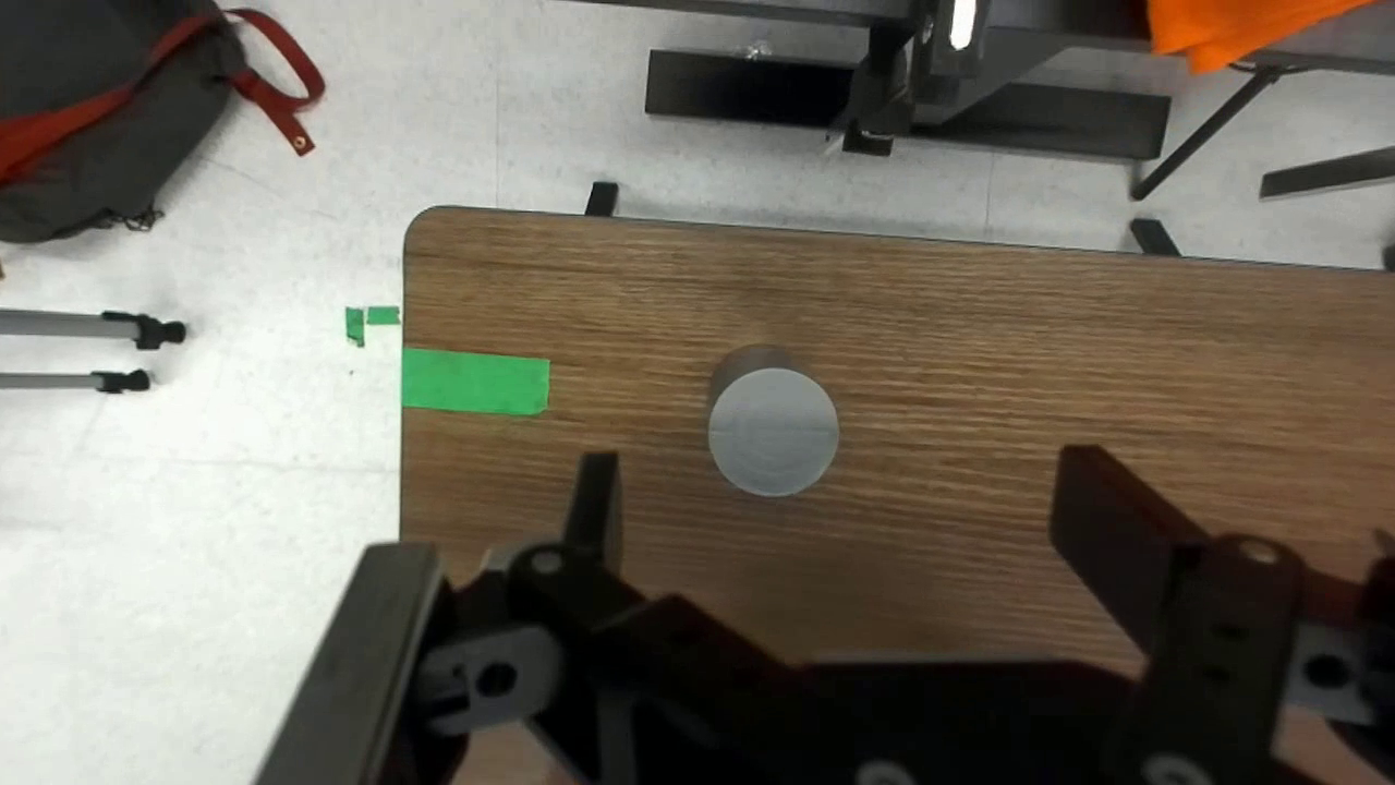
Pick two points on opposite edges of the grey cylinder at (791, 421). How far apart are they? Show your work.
Real span ≈ 4.2 cm
Edges: (708, 421), (837, 421)
Span in the image = 837 − 708 = 129 px
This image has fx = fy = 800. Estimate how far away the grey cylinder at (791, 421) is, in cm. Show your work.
Depth = focal length × real span / span in the image = 800 × 4.2 / 129 = 26.0 cm
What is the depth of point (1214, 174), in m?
0.956
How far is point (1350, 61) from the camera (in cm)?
30.5
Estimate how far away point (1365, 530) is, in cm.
33.9
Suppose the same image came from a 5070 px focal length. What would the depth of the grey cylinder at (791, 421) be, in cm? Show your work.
Depth = focal length × real span / span in the image = 5070 × 4.2 / 129 = 165.1 cm
